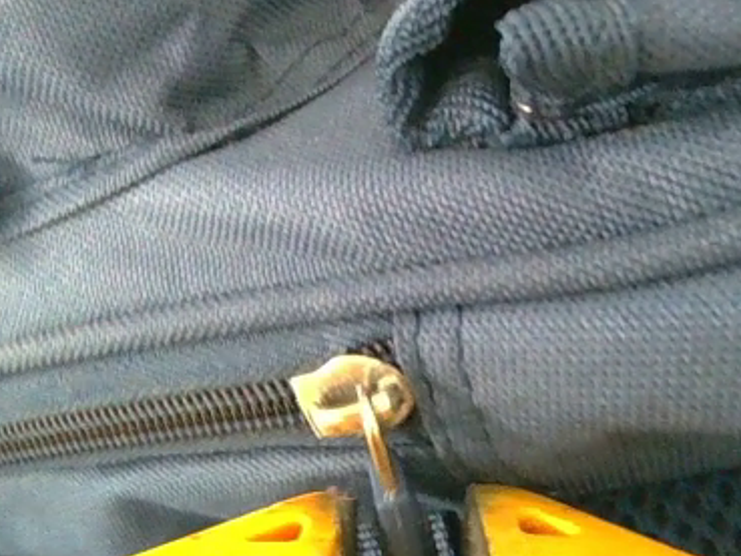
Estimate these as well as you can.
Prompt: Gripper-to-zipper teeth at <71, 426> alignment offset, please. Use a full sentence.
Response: Move 47 millimeters left and 1 millimeter up to align with the zipper teeth at <71, 426>.

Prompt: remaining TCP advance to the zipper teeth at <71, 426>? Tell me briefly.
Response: 16 millimeters more.

